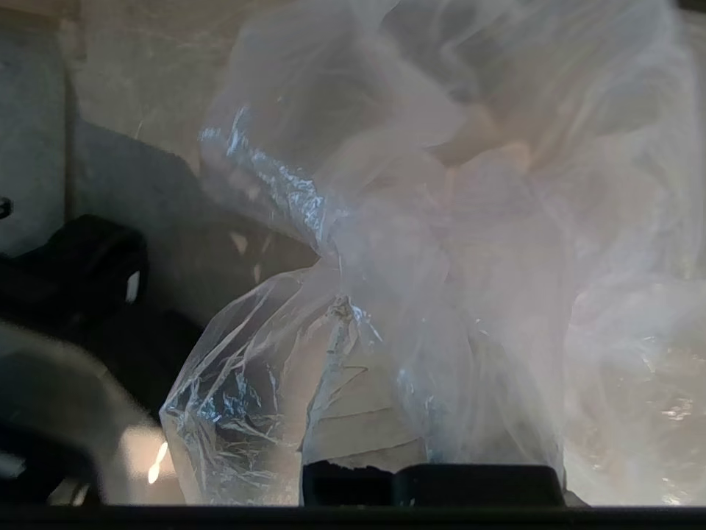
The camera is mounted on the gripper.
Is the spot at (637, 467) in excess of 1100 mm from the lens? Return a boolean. False
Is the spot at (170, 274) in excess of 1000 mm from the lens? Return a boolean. False
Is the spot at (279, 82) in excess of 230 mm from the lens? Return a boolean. True
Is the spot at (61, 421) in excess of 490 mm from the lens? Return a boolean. False
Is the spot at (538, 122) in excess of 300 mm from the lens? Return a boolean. True
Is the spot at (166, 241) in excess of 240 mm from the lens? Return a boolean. True
